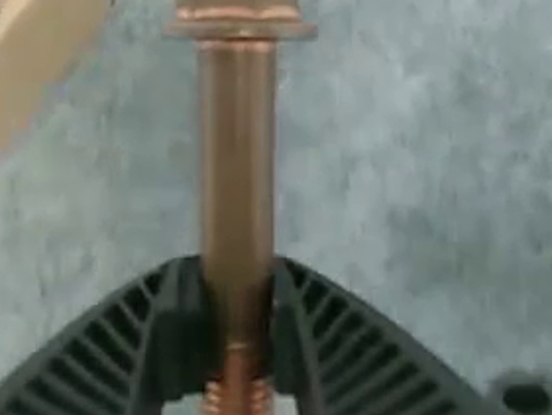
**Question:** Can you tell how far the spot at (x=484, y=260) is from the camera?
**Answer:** ~360 millimetres

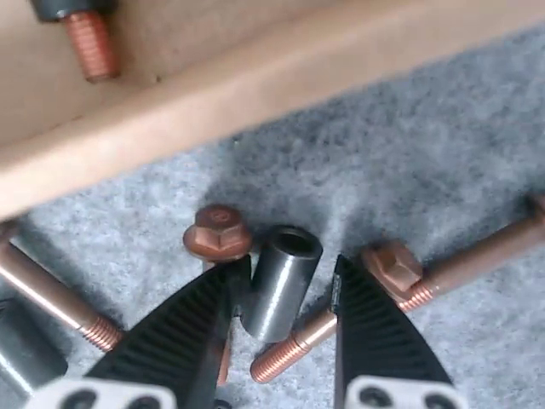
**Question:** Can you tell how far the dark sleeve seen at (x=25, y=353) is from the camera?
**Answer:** ~132 millimetres

